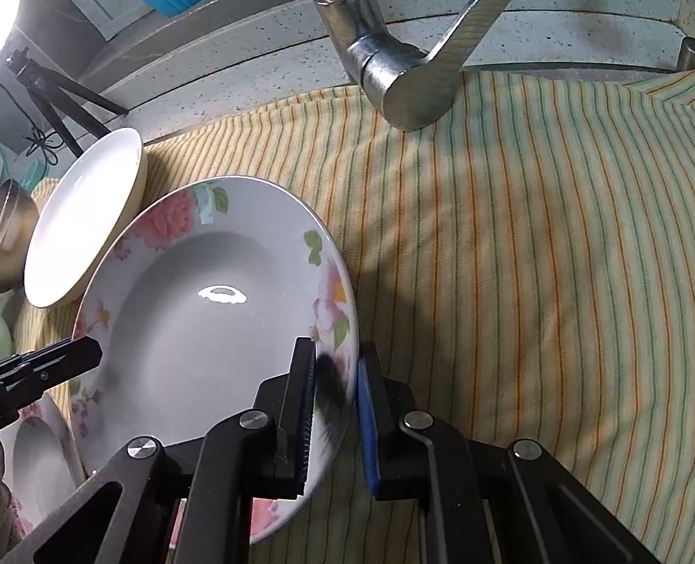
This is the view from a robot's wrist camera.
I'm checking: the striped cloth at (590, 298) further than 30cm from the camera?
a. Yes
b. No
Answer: b.
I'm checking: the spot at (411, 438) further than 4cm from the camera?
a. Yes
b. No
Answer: a.
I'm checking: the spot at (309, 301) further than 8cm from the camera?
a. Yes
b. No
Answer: a.
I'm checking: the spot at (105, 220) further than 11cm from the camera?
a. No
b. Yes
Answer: b.
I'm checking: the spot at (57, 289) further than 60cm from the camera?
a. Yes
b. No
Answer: b.
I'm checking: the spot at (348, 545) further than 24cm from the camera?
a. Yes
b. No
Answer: b.
